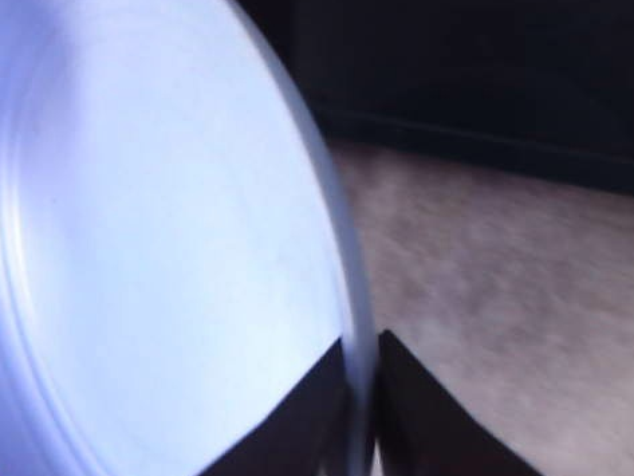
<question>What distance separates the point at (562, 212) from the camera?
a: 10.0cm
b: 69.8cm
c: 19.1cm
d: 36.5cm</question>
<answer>c</answer>
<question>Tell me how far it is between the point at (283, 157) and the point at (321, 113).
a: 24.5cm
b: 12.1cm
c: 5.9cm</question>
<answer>b</answer>
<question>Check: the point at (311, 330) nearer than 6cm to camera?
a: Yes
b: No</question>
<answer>b</answer>
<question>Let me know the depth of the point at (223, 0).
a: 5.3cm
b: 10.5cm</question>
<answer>b</answer>
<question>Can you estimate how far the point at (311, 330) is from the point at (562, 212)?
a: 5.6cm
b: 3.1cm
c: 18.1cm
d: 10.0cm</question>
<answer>d</answer>
